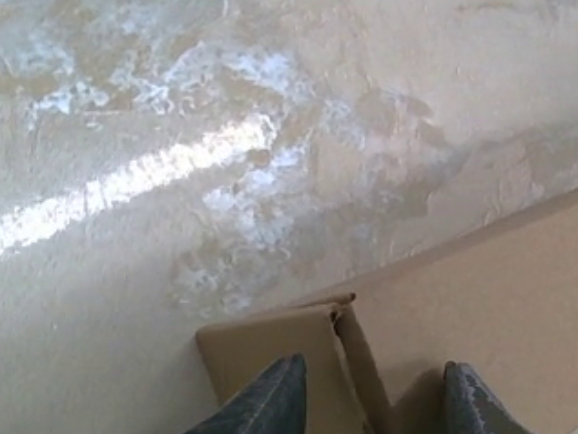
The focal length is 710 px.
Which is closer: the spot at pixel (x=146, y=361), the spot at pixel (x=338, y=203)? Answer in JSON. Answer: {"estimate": "spot at pixel (x=146, y=361)"}
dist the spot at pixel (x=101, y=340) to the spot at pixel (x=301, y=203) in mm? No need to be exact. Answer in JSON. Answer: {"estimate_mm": 78}
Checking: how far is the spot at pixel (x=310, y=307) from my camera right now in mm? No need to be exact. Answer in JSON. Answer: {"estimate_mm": 154}
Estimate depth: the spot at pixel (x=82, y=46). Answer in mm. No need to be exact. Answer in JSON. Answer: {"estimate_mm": 228}
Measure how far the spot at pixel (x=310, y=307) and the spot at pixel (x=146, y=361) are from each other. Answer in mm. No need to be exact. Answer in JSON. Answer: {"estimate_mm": 82}
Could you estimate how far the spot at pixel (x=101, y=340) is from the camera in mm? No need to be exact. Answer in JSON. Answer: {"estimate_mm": 214}
